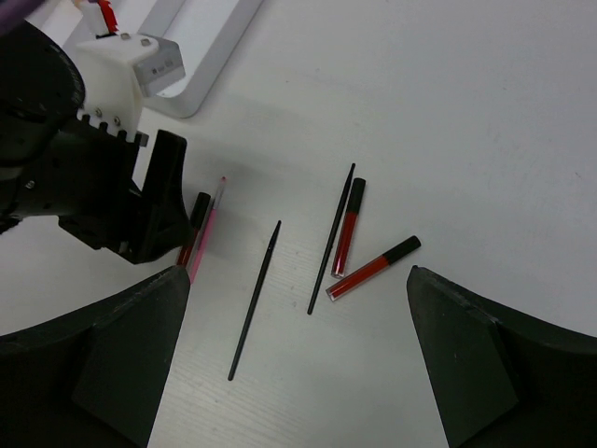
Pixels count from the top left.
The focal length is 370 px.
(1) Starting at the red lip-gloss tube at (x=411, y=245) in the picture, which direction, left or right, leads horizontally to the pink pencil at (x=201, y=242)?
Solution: left
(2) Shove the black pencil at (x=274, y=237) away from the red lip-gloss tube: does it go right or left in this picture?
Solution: left
